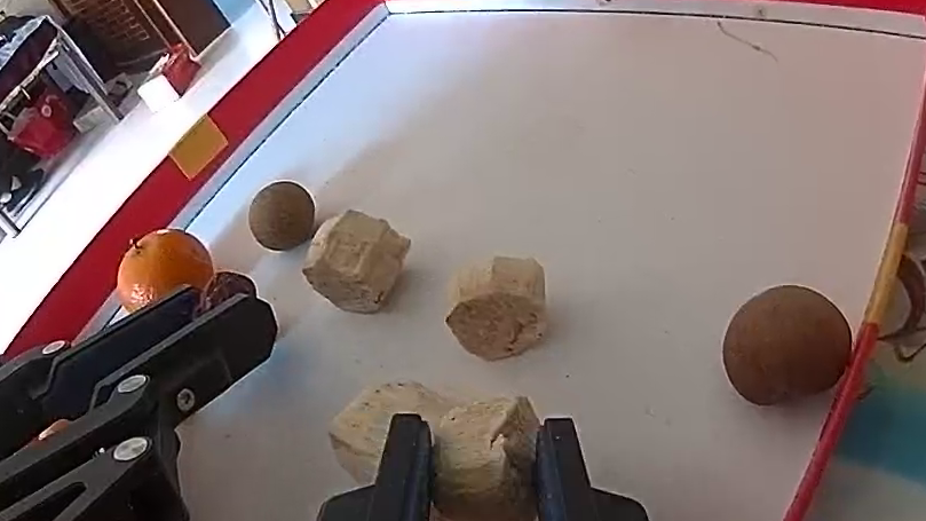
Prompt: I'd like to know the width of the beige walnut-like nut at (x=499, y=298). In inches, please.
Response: 0.9 in

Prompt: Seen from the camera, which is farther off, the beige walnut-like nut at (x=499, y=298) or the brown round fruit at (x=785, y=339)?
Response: the beige walnut-like nut

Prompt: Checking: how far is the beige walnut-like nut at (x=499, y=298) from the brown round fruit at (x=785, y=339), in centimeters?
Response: 6.3 cm

